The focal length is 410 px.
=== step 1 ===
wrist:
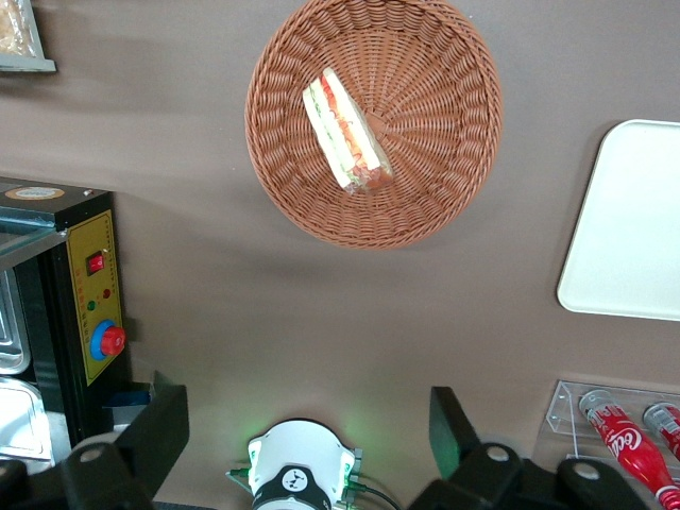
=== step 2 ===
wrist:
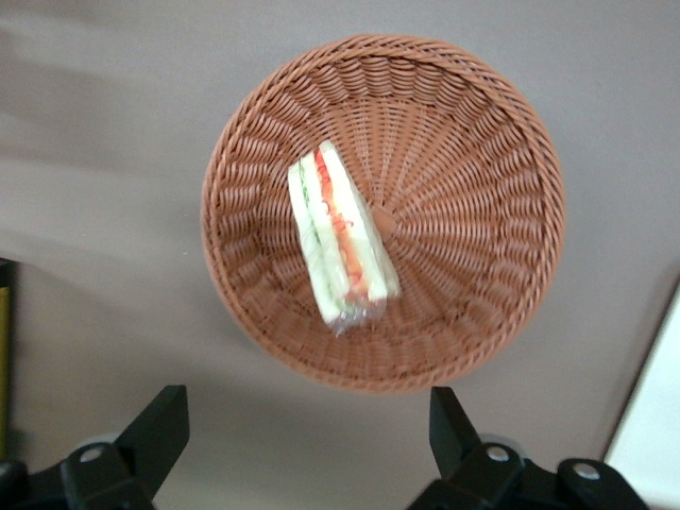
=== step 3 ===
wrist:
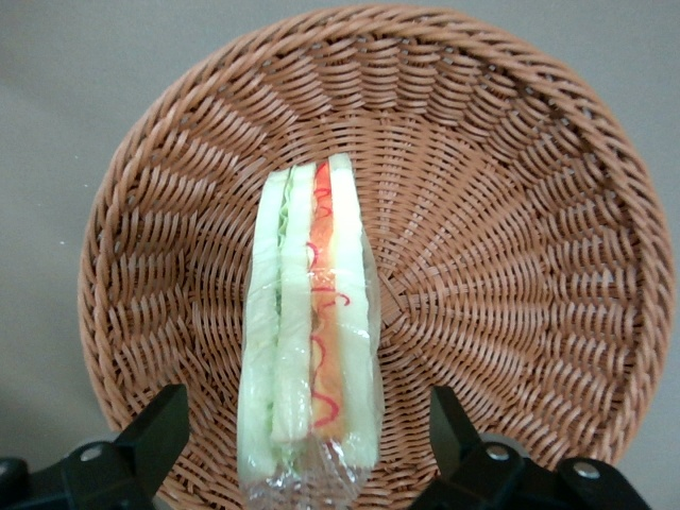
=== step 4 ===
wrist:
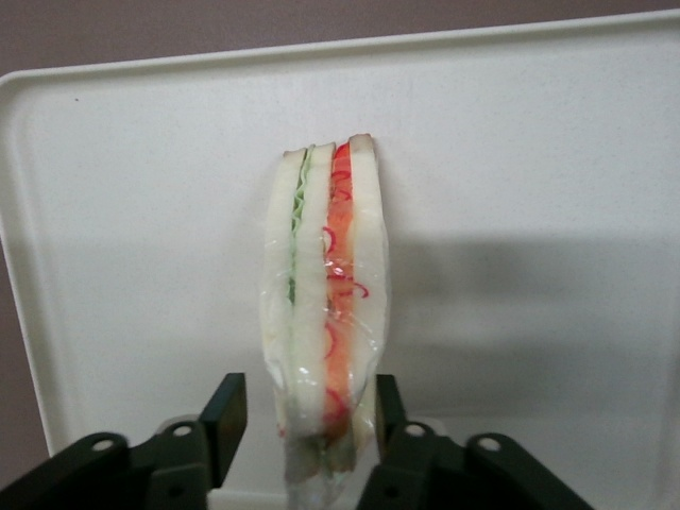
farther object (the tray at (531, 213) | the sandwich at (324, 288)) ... tray
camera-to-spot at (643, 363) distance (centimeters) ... 21
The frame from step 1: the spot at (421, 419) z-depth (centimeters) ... 70
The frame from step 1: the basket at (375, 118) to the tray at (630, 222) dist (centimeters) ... 37
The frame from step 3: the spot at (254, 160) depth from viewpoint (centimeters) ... 24
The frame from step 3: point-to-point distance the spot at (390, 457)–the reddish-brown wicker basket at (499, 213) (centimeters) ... 16
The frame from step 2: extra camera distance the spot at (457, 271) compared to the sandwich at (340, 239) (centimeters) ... 9
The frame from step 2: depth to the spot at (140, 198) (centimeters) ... 40
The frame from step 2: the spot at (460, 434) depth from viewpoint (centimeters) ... 11
